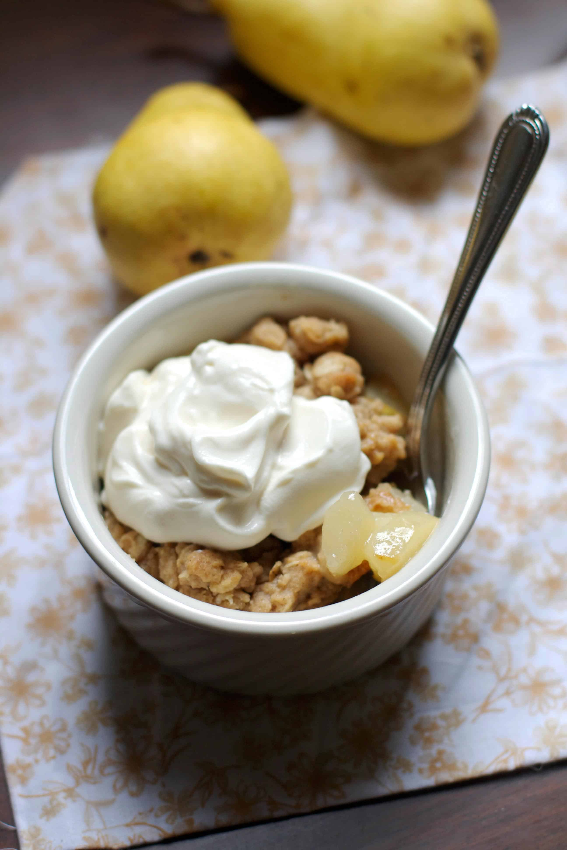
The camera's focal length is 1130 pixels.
1.4 inches wide hole, the cream swirl at (224, 450) pass or not
Reply YES or NO. Answer: NO
the yellow pear at (189, 195) how wide
Answer in inches. Digits only. Answer: 2.1
